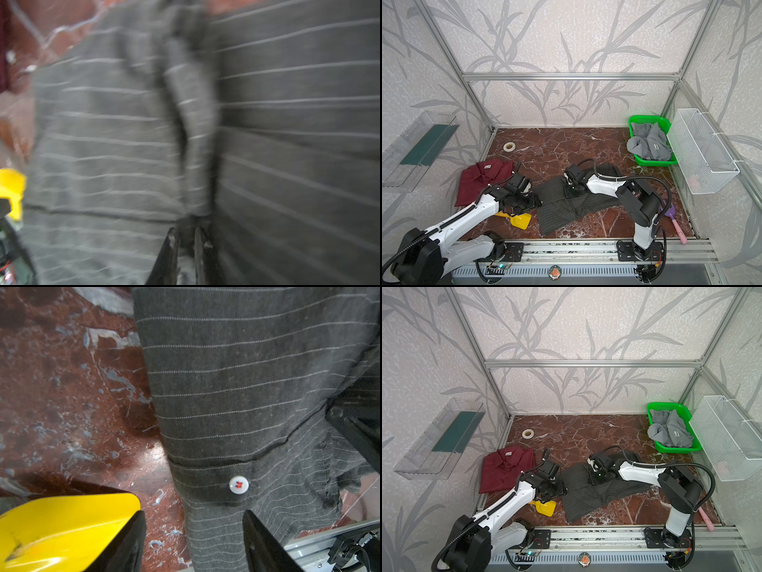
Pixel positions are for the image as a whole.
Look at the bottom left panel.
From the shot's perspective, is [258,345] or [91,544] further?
[91,544]

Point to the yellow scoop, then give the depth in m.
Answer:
(53, 531), 0.096 m

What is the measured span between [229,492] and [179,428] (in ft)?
0.186

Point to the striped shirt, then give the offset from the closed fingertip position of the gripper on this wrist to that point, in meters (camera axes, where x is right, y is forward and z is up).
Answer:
(238, 386), offset (0.026, -0.002, 0.074)

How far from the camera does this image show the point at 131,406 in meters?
0.109

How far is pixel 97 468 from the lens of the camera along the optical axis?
116 millimetres

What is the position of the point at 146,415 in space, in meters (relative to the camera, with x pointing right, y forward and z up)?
(-0.031, 0.114, 0.009)

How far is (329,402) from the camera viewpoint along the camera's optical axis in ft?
0.430

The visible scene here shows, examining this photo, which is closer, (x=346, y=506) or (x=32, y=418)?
(x=32, y=418)

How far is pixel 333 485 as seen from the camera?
0.583 feet

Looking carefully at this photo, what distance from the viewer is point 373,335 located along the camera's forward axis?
0.105 meters

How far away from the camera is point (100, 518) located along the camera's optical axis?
0.111m

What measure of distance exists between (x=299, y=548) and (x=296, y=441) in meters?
0.262

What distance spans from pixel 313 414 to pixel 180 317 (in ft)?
0.403

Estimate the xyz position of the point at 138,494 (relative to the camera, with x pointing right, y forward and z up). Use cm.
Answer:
(-4.2, 13.4, -5.0)

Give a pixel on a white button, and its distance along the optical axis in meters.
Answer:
[238,484], 0.112 meters

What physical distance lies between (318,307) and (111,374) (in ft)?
0.394

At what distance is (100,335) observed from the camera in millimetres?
92

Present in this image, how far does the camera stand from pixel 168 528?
157 mm

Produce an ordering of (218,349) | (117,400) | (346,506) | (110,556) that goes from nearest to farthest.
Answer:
(110,556), (218,349), (117,400), (346,506)
